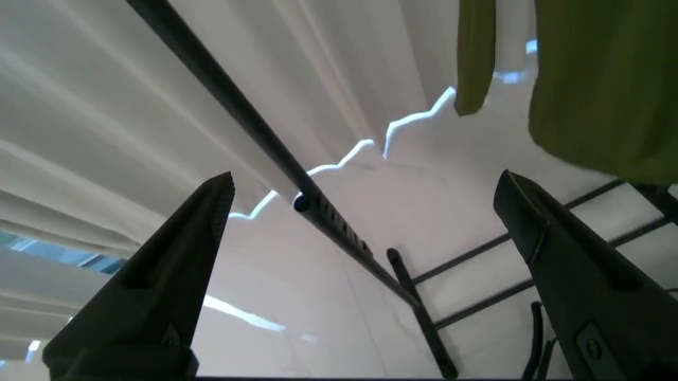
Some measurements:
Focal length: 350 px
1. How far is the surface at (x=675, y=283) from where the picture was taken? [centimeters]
82.2cm
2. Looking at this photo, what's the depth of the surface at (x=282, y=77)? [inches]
40.1in
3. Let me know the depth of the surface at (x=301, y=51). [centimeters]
97.4cm
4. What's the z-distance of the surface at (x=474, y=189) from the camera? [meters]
1.124m
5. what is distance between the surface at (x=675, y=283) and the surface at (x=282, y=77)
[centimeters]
114.2cm
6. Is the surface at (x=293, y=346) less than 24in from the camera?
No
